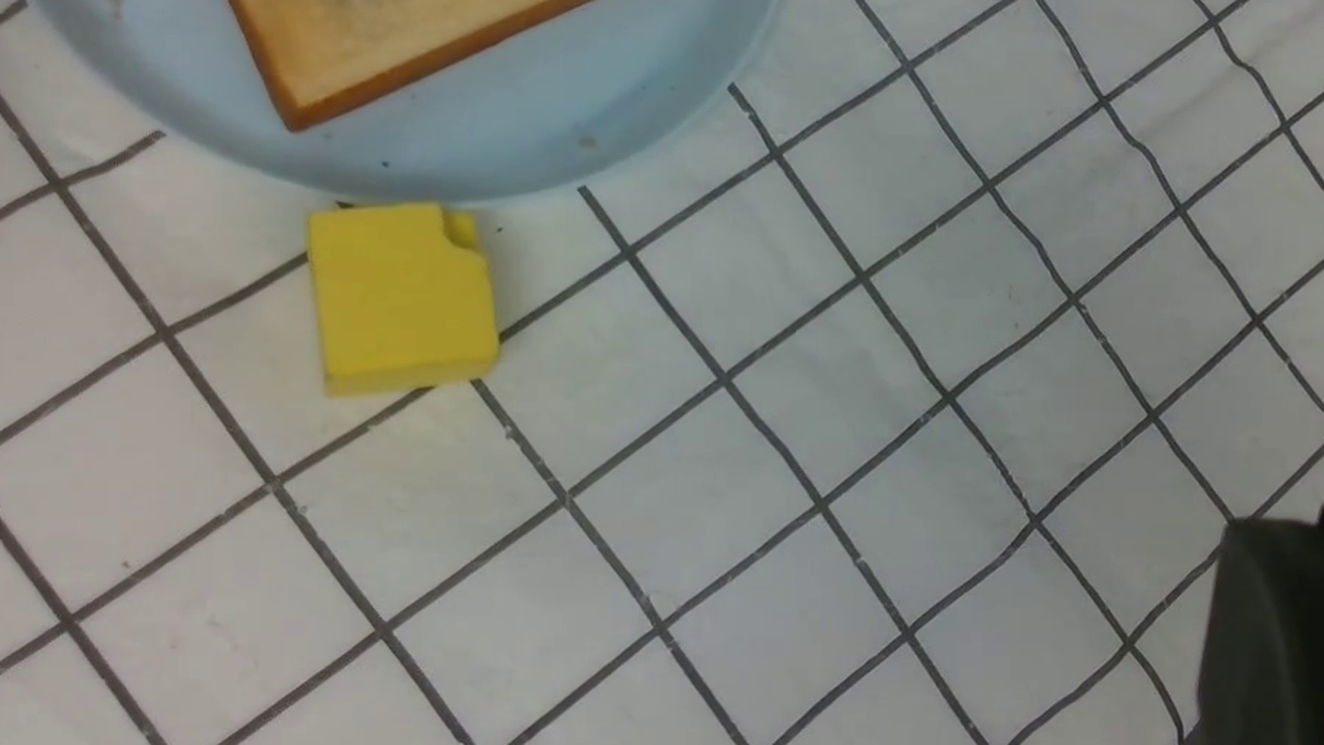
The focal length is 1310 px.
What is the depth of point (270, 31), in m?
0.303
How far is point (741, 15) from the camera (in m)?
0.356
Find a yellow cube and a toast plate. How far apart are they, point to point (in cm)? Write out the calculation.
Yellow cube: pixel (397, 261), depth: about 28.5 cm
Toast plate: pixel (508, 127), depth: about 33.6 cm
Difference across the image: about 3.7 cm
Depth difference = 33.6 - 28.5 = 5.1 cm
Straight-line distance = sqrt(difference across the image^2 + depth difference^2) = sqrt(3.7^2 + 5.1^2) = 6.3 cm
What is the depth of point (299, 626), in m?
0.294
